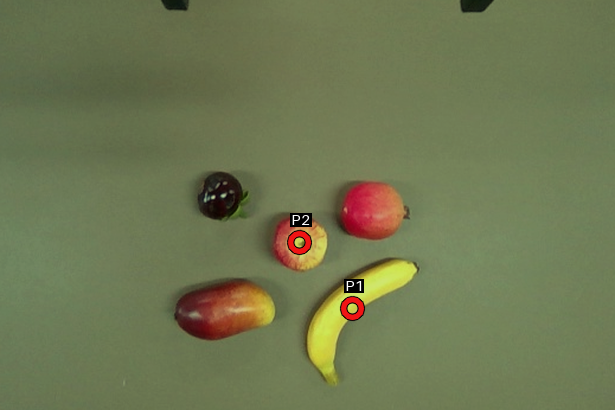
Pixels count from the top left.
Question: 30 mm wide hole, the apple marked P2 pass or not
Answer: No.

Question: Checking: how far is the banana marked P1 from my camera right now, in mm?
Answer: 588 mm.

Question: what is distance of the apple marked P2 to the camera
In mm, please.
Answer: 562 mm.

